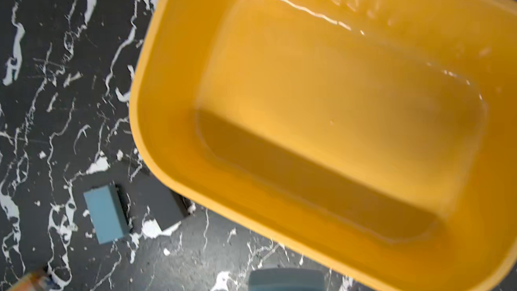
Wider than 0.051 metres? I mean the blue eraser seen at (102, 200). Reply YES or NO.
NO

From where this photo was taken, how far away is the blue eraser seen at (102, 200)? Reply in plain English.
The estimated depth of the blue eraser seen at (102, 200) from the camera is 0.228 metres.

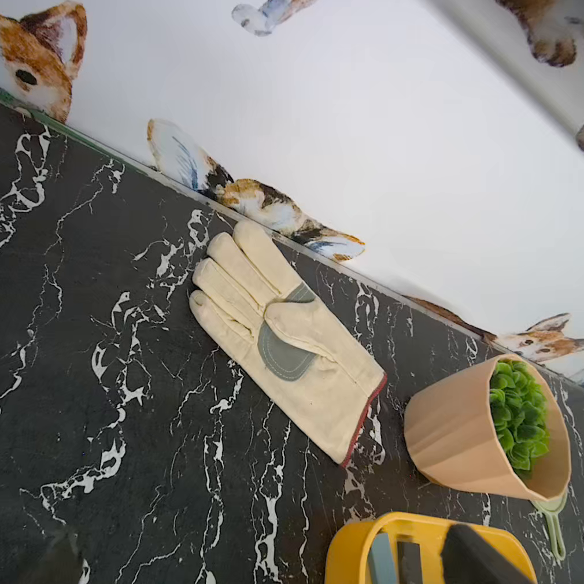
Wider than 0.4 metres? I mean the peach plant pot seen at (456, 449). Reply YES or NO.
NO

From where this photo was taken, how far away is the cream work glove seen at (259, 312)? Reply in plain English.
The estimated depth of the cream work glove seen at (259, 312) from the camera is 0.407 metres.

